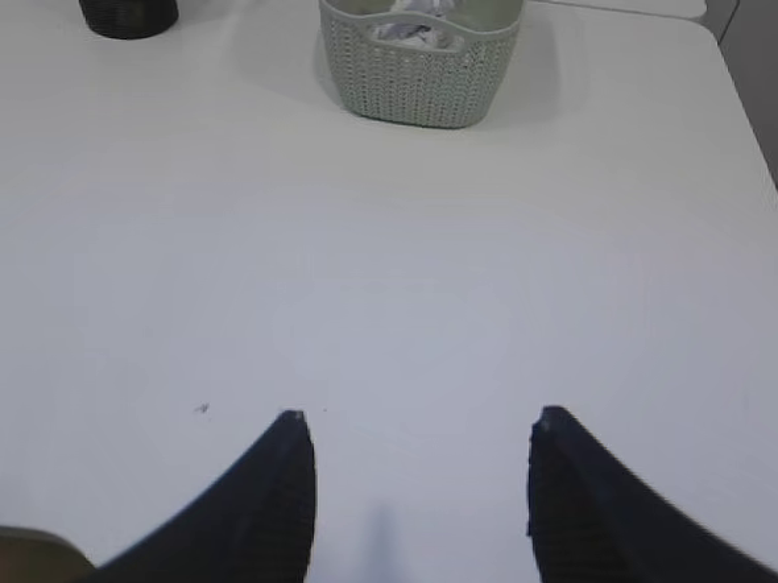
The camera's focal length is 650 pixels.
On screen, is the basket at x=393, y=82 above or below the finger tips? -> above
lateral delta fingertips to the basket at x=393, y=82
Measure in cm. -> 1.1 cm left
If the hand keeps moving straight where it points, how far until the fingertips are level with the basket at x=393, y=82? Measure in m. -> 0.408 m
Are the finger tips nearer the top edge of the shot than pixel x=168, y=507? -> yes
